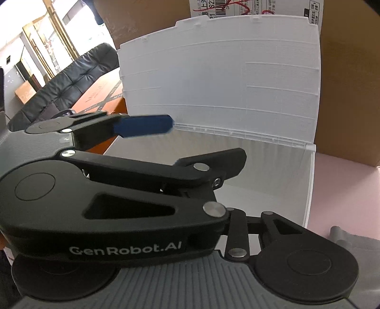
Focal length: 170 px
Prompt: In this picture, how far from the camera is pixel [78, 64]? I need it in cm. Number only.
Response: 138.2

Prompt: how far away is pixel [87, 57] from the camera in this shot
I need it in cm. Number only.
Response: 139.7

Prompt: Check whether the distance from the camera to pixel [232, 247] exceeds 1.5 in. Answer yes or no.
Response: Yes

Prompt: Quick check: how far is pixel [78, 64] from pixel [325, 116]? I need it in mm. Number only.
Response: 1983

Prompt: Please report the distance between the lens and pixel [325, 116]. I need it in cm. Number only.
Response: 14.1

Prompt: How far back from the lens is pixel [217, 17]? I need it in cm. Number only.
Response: 11.9

